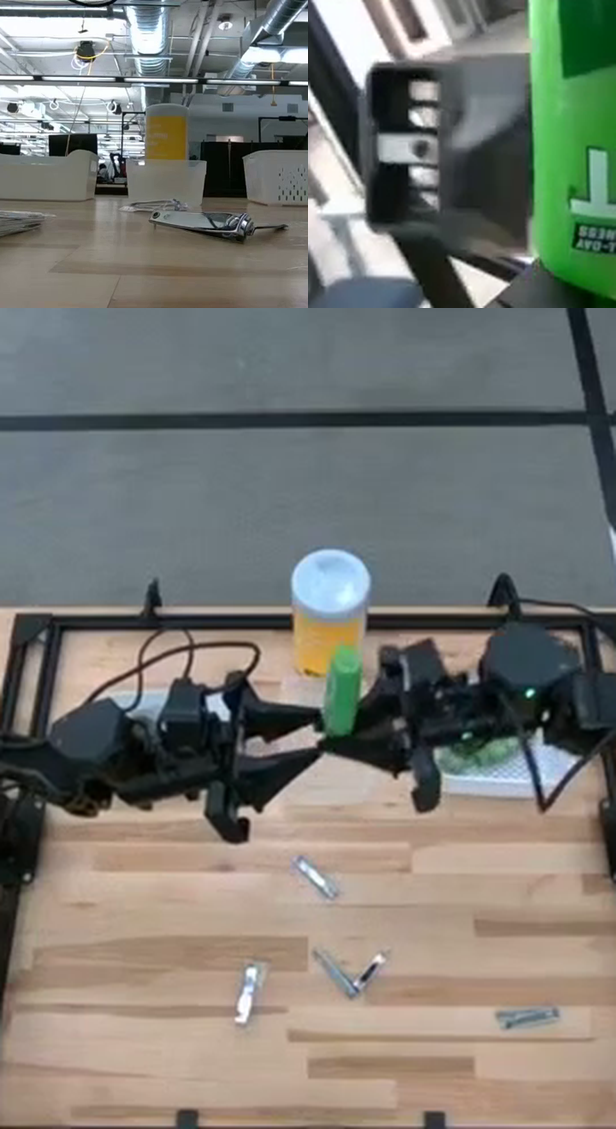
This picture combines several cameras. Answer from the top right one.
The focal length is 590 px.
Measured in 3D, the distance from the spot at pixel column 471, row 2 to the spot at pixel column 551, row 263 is 4.1 m.
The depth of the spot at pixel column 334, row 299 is 2.1 m.
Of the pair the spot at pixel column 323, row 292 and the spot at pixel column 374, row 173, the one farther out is the spot at pixel column 323, row 292.
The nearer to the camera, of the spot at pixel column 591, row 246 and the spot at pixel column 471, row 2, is the spot at pixel column 591, row 246.
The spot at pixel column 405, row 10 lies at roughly 4.1 m from the camera.
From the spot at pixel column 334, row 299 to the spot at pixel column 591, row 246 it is 2.1 m.
